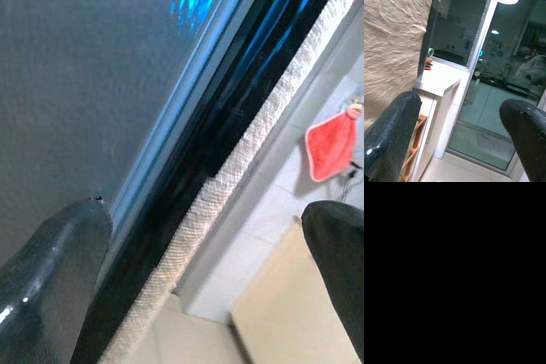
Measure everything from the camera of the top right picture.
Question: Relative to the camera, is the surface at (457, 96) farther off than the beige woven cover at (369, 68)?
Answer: Yep.

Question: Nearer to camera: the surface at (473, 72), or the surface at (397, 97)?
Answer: The surface at (397, 97).

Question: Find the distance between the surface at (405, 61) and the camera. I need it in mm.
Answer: 381 mm.

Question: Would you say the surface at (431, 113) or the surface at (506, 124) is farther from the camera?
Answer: The surface at (431, 113).

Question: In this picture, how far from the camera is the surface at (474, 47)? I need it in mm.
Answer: 1059 mm.

